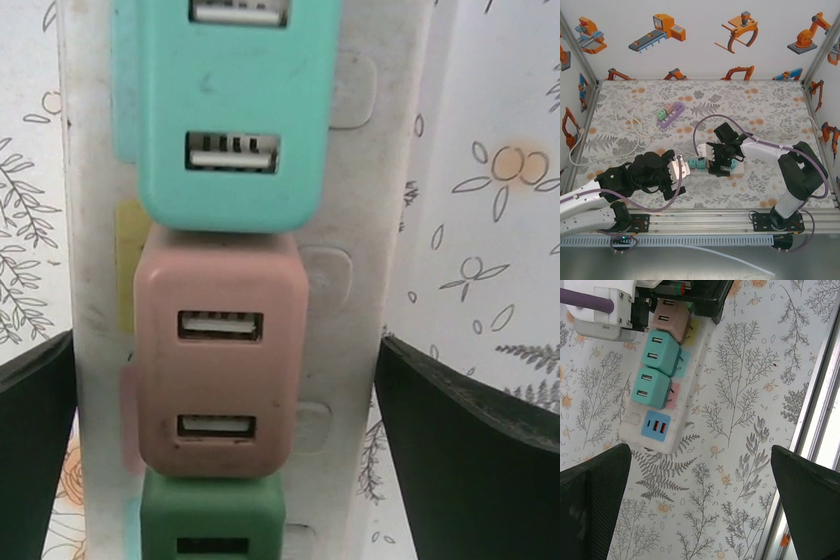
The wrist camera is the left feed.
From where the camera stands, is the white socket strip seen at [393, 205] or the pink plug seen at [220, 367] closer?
pink plug
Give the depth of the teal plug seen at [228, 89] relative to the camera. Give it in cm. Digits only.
6.4
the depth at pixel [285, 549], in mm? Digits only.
149
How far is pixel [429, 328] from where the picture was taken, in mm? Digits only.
165
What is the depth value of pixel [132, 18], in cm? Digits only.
9.9
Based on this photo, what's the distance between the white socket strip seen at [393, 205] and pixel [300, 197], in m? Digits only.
0.055
